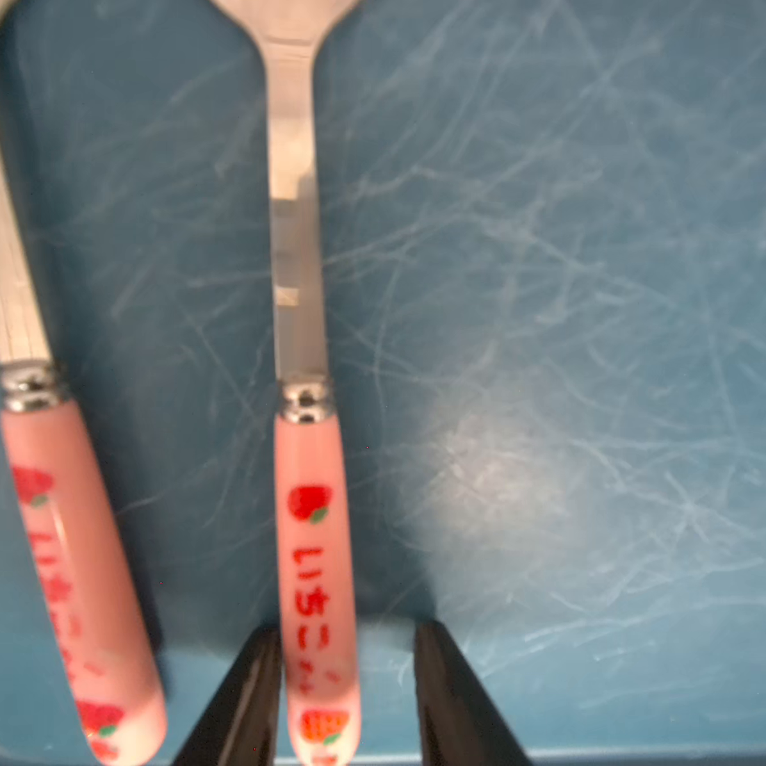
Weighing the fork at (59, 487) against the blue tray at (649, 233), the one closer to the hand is the fork.
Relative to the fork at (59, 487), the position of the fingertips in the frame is lower.
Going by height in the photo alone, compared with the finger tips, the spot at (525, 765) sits lower.
